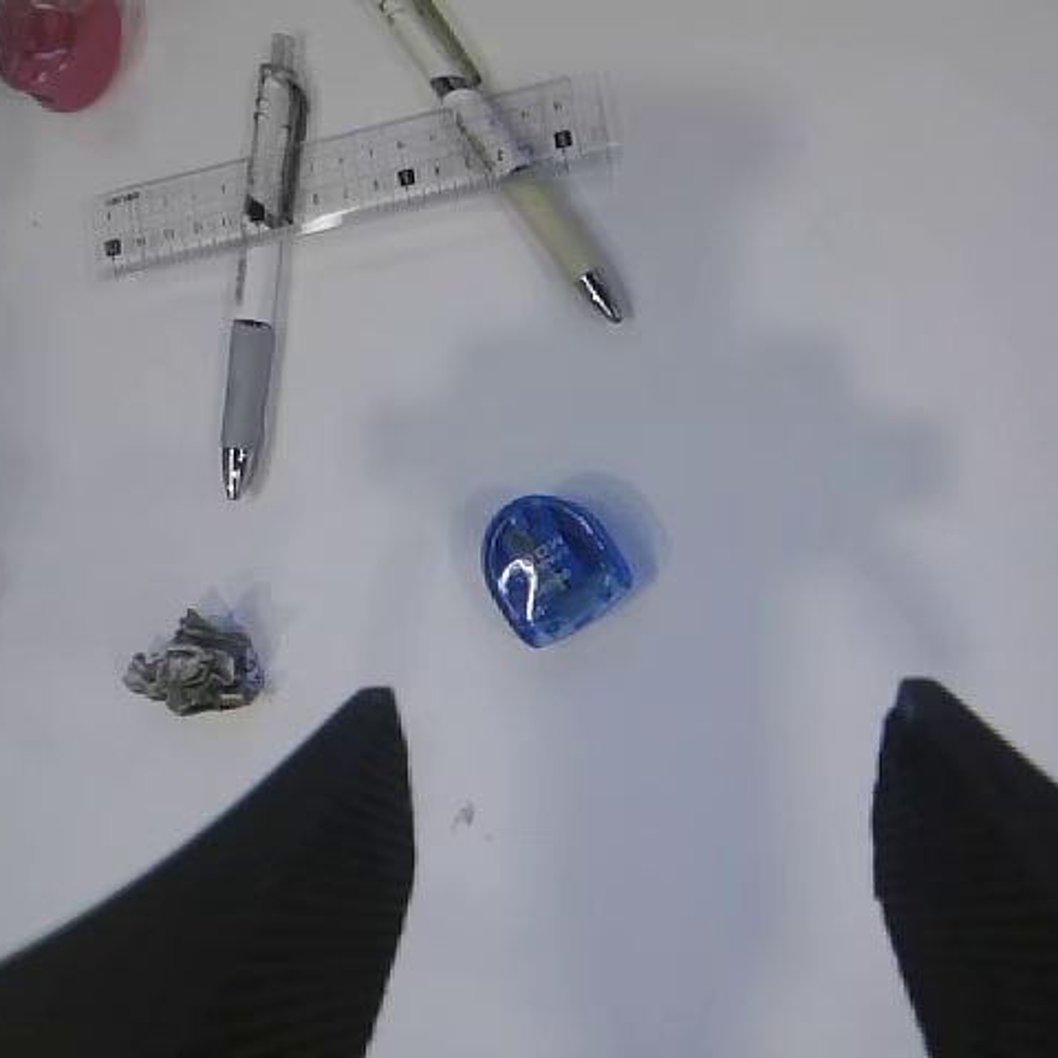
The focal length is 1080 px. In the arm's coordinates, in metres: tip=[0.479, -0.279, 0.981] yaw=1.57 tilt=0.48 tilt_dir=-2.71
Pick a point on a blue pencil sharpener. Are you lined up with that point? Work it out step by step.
Blue pencil sharpener: pixel (556, 571)
Spot straight below the gripper: (764, 578)
Offset right in the image: about -0.057 m
Offset up in the image: about 0.003 m
Image right, in the arm's axes = (cos(yaw), sin(yaw)) = (cos(1.57), sin(1.57)) = (0.001, 1.000)
Image up, in the arm's axes = (-sin(yaw), cos(yaw)) = (-1.000, 0.001)
Move = offset right * image right + offset up * image up = -0.057 * (0.001, 1.000) + 0.003 * (-1.000, 0.001) = (-0.003, -0.057) m
New position = tip + move = (0.479, -0.279) + (-0.003, -0.057) = (0.476, -0.336) m
Length of the move = sqrt((-0.003)^2 + (-0.057)^2) = 0.057 m
Lined up (within 0.02 m)? 0.057 >= 0.02, so no
